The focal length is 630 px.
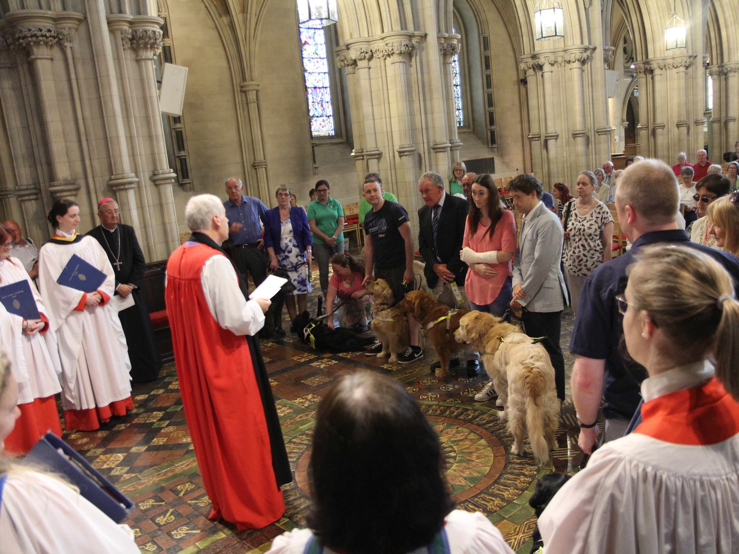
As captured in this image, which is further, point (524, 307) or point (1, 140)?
point (1, 140)

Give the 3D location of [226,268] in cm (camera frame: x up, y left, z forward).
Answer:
(4, 74, 330)

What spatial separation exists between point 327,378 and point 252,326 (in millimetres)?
2695

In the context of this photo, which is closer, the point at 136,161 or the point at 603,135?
the point at 136,161

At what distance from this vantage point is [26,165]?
6657mm

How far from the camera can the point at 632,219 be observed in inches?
89.7

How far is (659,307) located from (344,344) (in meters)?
5.50

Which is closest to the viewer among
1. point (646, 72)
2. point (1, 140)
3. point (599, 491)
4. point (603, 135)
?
point (599, 491)

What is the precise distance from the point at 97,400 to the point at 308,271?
297cm

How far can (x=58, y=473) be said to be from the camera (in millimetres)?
1502

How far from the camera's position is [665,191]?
2205 millimetres

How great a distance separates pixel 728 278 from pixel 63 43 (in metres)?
6.86

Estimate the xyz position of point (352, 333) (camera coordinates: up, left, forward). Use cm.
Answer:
(-61, 18, 678)

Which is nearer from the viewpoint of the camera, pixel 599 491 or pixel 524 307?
pixel 599 491

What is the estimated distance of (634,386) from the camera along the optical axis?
7.64 feet

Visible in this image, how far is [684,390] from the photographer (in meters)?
1.31

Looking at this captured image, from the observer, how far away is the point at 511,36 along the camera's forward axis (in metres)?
19.1

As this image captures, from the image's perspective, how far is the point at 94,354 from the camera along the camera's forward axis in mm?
5308

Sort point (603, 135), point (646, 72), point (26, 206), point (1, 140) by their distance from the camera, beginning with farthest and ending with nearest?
point (646, 72)
point (603, 135)
point (1, 140)
point (26, 206)

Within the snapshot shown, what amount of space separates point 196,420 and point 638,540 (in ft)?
8.79

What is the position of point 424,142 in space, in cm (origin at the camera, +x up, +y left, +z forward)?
(221, -91, 1031)

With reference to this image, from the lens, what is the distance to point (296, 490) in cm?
392

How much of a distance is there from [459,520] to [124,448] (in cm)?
426
